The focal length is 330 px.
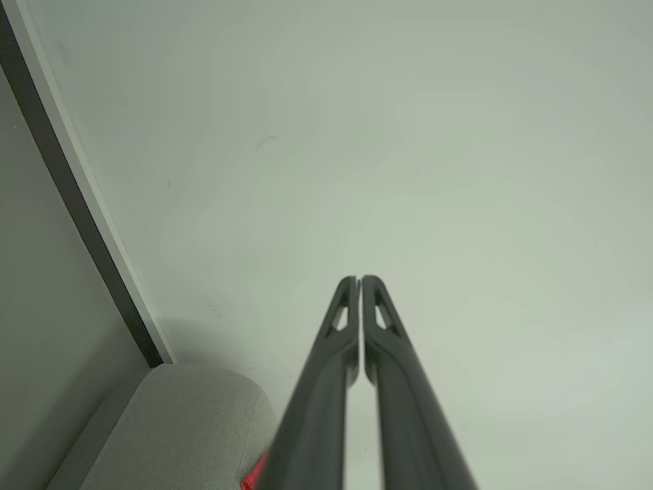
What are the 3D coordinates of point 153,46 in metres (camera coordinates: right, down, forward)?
(-0.241, -0.277, 0.482)

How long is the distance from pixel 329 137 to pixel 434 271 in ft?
1.081

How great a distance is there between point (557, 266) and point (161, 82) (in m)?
0.767

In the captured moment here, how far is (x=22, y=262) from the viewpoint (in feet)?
1.776

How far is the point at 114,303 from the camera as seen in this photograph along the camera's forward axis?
74.0cm

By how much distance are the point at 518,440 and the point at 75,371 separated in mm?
1193

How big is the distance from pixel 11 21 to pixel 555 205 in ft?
2.894

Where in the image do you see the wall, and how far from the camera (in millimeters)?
[361, 200], 584 millimeters

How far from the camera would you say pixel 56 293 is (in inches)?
23.68

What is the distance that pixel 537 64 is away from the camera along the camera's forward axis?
454mm

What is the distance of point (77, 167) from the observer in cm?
57.9

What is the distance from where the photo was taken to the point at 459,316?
0.714 metres

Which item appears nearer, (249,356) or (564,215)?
(564,215)

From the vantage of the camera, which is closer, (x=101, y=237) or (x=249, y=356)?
(x=101, y=237)

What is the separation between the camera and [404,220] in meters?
0.598

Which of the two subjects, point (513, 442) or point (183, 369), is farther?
point (513, 442)

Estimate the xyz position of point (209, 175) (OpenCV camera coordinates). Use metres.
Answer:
(-0.197, -0.117, 0.581)

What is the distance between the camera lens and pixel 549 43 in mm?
439
